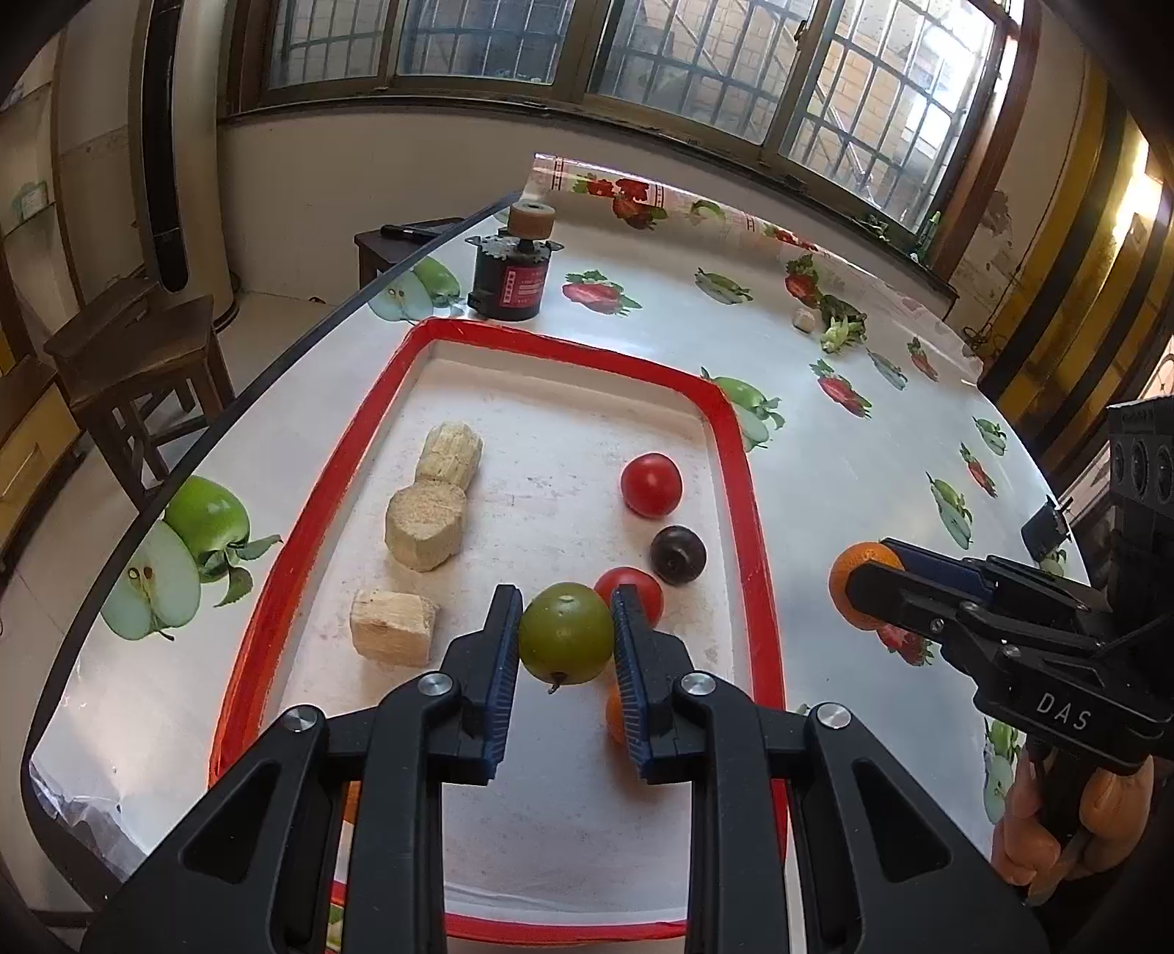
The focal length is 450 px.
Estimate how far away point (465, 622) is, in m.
0.182
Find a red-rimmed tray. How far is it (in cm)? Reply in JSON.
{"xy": [527, 359], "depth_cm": 28.7}
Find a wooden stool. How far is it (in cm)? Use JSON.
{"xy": [185, 356], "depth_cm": 63.6}
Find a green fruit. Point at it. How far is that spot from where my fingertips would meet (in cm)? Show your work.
Where the fingertips would meet: at (563, 599), depth ≈ 13.1 cm
Green fruit: at (564, 634), depth ≈ 10.6 cm
Forward = object depth - fingertip depth = 10.6 - 13.1 = -2.5 cm
Right of the fingertips ≈ 0.0 cm
Down from the fingertips ≈ 0.2 cm
Total distance = sqrt(forward^2 + right^2 + down^2) = sqrt((-2.5)^2 + 0.0^2 + 0.2^2) = 2.5 cm
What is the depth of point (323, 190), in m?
1.219
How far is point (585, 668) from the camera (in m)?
0.107
